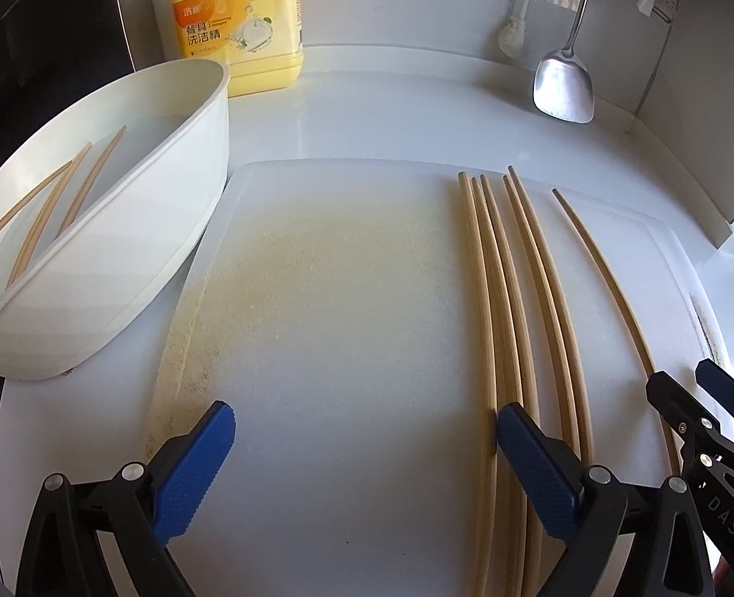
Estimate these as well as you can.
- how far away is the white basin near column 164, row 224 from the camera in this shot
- It's about 126 mm away.
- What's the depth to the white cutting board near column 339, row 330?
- The camera is 136 mm from the white cutting board near column 339, row 330.
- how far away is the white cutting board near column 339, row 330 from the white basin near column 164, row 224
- 95 mm
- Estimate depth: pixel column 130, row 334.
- 139 mm from the camera.
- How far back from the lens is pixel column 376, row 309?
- Roughly 143 mm from the viewpoint.
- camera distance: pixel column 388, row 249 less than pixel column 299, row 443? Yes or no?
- No.
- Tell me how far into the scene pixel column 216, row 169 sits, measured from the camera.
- The camera is 161 mm from pixel column 216, row 169.
